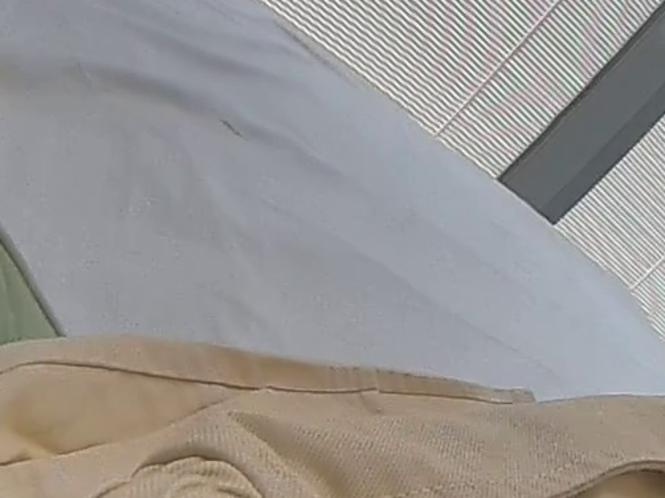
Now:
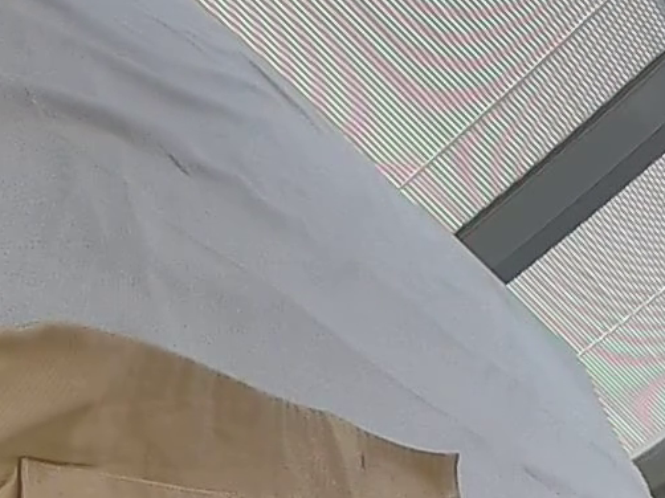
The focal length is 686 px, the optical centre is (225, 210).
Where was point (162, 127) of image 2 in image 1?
[210, 94]
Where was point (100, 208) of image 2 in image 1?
[166, 175]
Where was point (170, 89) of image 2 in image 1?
[210, 56]
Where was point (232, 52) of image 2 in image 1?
[260, 17]
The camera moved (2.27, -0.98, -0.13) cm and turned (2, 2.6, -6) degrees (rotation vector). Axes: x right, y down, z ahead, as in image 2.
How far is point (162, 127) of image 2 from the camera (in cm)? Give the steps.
Same point in image 1: (210, 94)
Lens distortion: small
Corrected for the turn = (210, 94) rotated by (-2, -2.6, 6) degrees = (190, 116)
Parallax in x = 190 − 162 = 28 px
Pixels from centre = 190 − 225 = -35 px
Depth = (focal length × move right − pixels from centre × move ahead) ÷ parallax = (686 × 2.27 − (-35) × (-0.13)) ÷ 28 = (1557.22 − 4.55) ÷ 28 = 1552.67 ÷ 28 = 55.5 cm
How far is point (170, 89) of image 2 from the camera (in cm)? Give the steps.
Same point in image 1: (210, 56)
Lens distortion: small
Corrected for the turn = (210, 56) rotated by (-2, -2.6, 6) degrees = (194, 78)
Parallax in x = 194 − 170 = 24 px
Pixels from centre = 194 − 225 = -31 px
Depth = (focal length × move right − pixels from centre × move ahead) ÷ parallax = (686 × 2.27 − (-31) × (-0.13)) ÷ 24 = (1557.22 − 4.03) ÷ 24 = 1553.19 ÷ 24 = 64.7 cm
